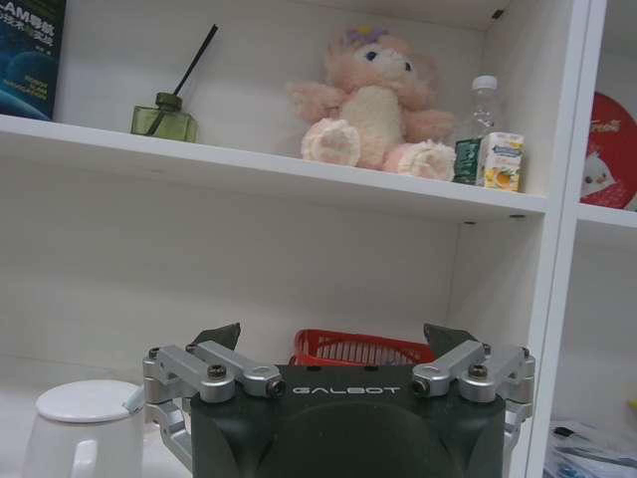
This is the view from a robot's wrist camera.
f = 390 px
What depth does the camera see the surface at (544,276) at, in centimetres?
About 40.3 cm from the camera.
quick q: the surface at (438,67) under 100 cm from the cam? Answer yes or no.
Yes.
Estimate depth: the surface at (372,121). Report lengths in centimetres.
Close to 50.1 cm.
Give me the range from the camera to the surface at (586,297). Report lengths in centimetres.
Looks like 63.4 cm.
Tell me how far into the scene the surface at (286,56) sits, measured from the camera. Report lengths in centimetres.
Around 61.7 cm.
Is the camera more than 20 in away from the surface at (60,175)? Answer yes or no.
Yes.
